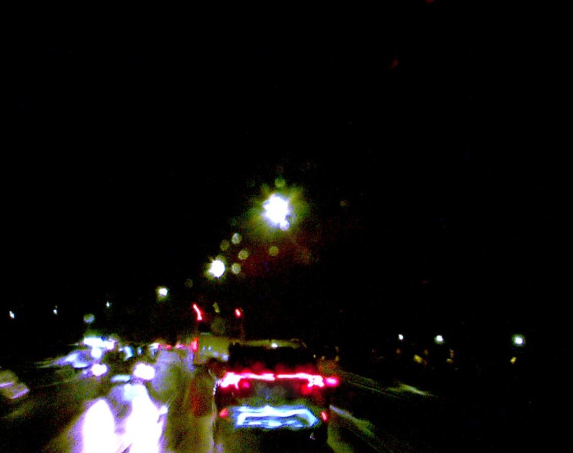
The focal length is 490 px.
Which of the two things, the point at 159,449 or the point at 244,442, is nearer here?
the point at 244,442

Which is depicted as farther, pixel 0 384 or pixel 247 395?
pixel 0 384

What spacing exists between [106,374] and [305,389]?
33.4 ft

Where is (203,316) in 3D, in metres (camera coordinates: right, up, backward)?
(-3.83, -3.99, -22.11)

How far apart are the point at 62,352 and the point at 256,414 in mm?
33804

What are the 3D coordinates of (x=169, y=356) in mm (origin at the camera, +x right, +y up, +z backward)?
(-13580, -14685, -54746)

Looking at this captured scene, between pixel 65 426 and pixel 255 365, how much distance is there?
166 inches

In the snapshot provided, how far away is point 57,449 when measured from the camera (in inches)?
239

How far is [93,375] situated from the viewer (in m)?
14.3

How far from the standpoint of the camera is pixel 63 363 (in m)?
22.7

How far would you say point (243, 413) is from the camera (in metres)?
5.94

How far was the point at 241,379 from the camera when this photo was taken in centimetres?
613

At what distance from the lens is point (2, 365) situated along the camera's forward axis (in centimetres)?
918

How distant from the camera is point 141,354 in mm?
16515

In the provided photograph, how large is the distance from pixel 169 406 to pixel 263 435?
4.84 m

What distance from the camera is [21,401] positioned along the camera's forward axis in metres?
9.77

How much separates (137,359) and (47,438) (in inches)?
304

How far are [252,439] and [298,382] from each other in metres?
0.94

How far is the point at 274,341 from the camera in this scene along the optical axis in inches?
255

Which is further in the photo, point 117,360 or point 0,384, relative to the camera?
point 117,360

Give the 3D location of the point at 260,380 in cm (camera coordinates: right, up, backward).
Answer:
(-34, -195, -615)

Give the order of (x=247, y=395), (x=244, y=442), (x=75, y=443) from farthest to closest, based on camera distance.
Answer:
1. (x=75, y=443)
2. (x=247, y=395)
3. (x=244, y=442)

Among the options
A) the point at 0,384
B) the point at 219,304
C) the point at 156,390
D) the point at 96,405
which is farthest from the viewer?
the point at 219,304
